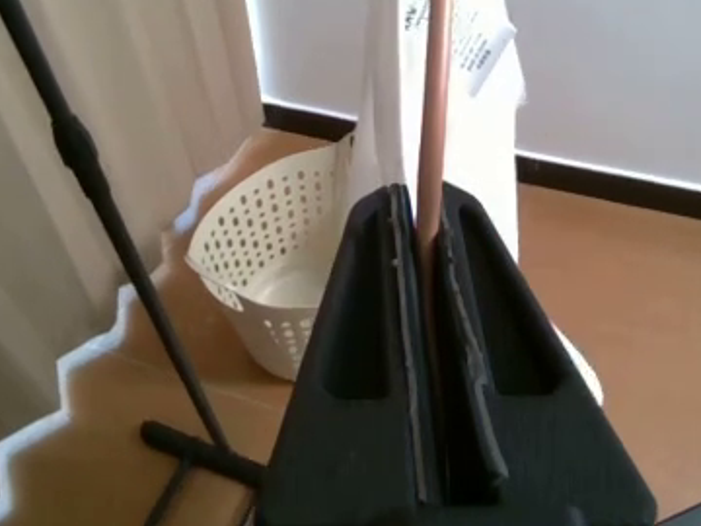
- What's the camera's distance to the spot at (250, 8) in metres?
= 1.4
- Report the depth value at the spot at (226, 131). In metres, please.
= 1.5
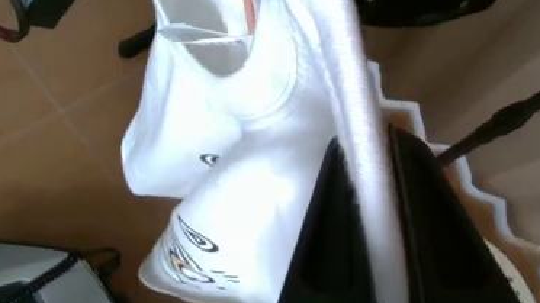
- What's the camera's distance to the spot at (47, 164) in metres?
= 1.2
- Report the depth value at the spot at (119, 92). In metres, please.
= 1.3
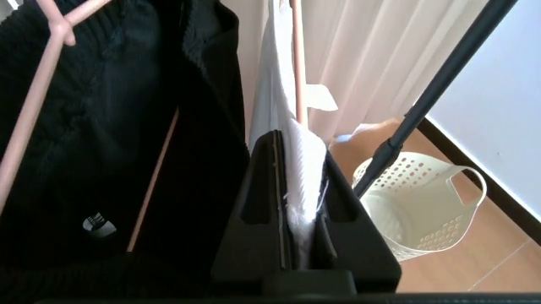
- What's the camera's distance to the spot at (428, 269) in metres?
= 1.0
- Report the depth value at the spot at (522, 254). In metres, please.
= 1.1
